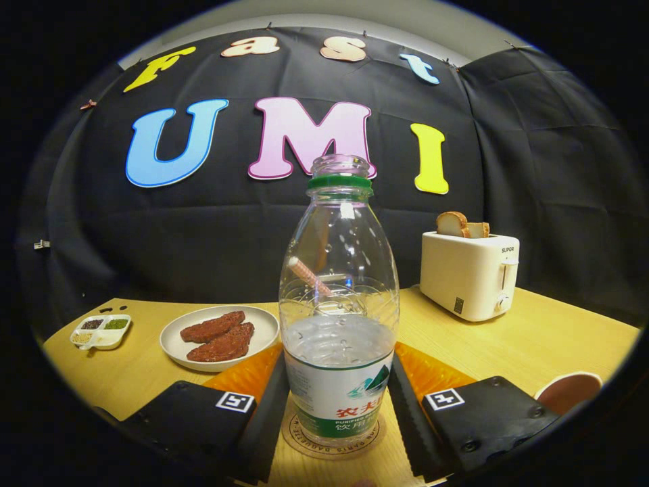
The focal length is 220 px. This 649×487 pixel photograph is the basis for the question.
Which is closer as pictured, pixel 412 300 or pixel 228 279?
pixel 412 300

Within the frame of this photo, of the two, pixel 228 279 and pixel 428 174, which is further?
pixel 428 174

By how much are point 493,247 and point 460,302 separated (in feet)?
0.415

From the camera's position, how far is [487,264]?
275mm

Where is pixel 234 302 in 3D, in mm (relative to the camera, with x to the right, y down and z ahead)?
(-236, 172, 523)

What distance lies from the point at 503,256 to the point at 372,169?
42.7cm

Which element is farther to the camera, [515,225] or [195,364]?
[515,225]

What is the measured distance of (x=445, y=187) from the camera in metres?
0.654

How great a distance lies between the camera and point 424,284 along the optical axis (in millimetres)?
445

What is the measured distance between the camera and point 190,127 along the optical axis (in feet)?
1.463

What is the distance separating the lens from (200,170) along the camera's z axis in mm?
469

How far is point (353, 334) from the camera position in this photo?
3.54 inches

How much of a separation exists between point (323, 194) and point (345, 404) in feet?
0.408

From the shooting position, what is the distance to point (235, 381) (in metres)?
0.084

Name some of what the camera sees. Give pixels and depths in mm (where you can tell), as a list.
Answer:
- cup [568,392]
- coaster [298,442]
- bottle [338,304]: 92 mm

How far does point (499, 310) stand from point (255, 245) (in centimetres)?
54.5

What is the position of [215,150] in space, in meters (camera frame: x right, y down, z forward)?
(-0.283, -0.273, 0.473)

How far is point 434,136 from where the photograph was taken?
2.084 feet
